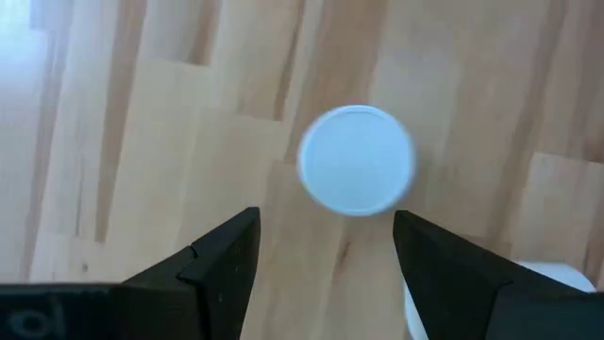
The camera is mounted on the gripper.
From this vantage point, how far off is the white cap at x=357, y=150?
Approx. 0.095 metres.

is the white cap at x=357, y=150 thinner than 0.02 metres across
No.

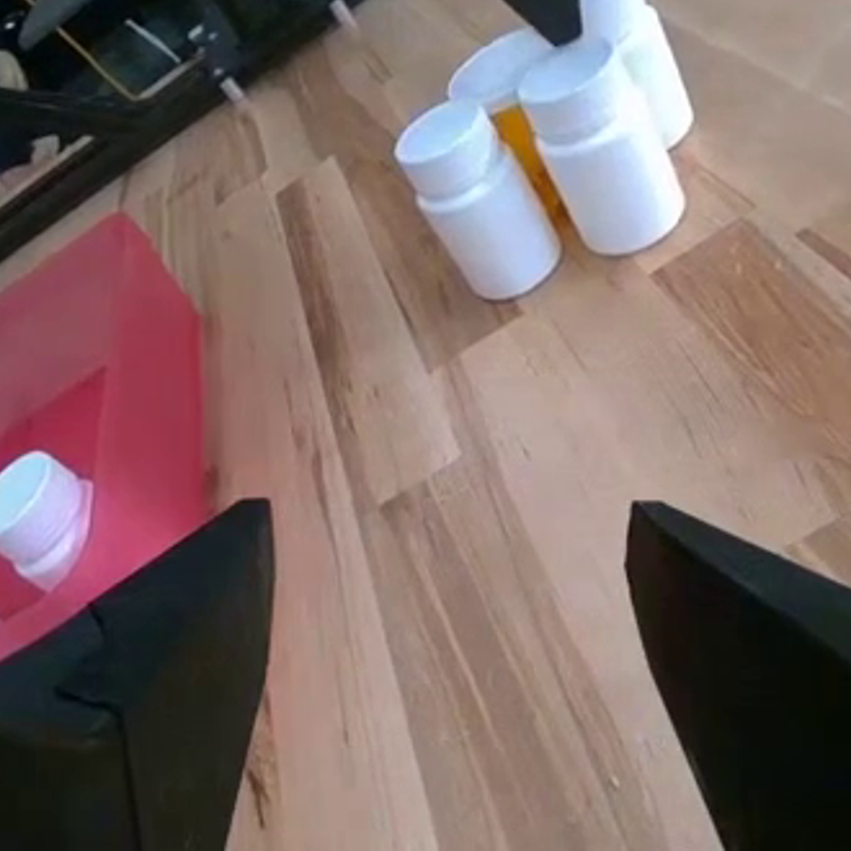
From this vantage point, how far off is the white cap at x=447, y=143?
Approx. 0.293 metres.

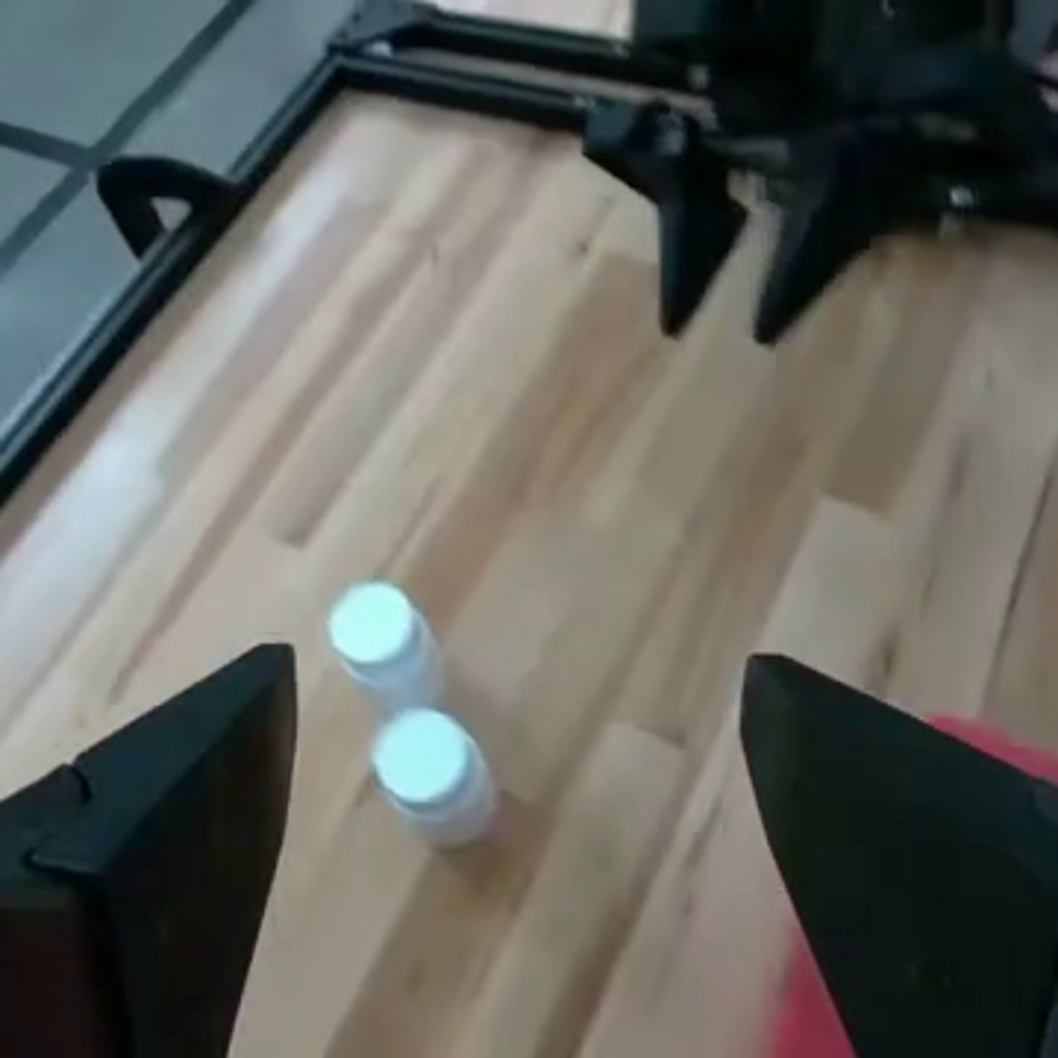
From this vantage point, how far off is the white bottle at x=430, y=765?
Approx. 0.358 metres.

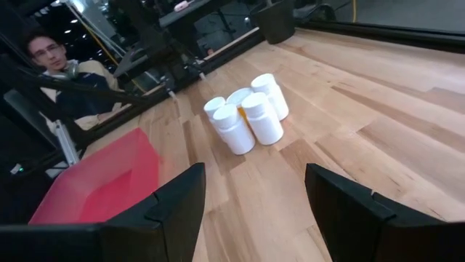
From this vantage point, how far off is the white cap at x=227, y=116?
Approx. 0.325 metres.

